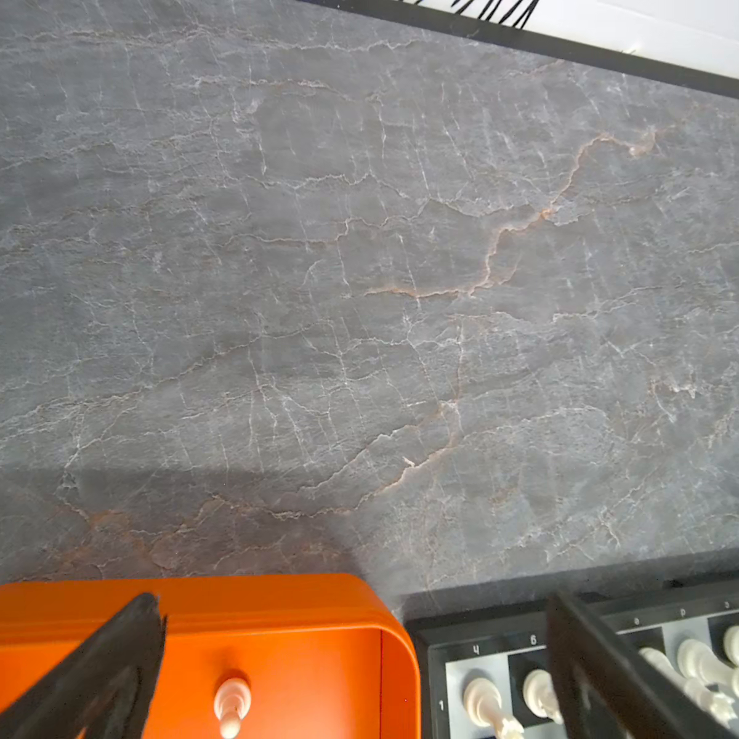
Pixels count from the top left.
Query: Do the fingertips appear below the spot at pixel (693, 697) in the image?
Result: No.
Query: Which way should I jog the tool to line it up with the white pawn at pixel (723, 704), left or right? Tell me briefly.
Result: From what I can see, right.
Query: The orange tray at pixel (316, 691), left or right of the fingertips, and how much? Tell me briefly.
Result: Something like 1.7 centimeters left.
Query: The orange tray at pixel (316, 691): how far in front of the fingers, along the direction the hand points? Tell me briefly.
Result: 5.0 centimeters ahead.
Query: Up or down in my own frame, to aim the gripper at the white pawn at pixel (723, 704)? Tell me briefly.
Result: You'd move down.
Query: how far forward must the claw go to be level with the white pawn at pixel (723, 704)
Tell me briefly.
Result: Around 3.9 centimeters forward.
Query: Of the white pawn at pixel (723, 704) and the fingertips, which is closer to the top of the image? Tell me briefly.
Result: The fingertips are nearer the top of the image than the white pawn at pixel (723, 704).
